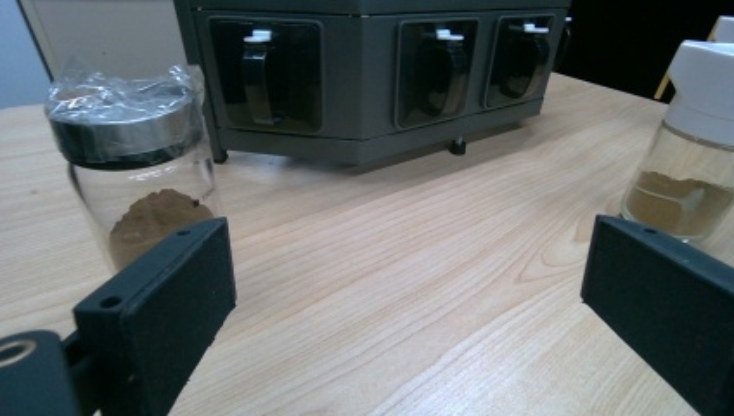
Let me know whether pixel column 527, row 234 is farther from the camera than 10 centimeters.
Yep.

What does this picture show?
A robot gripper's two dark fingers are open above a light wood-grain table, with containers of brown powder on either side and a dark unit with clear-fronted compartments behind.

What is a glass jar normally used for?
Storing food or spices

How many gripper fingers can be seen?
There are two gripper fingers.

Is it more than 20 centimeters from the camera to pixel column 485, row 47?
Yep.

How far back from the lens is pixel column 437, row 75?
~31.8 centimeters.

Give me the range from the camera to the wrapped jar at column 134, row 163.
~15.5 centimeters.

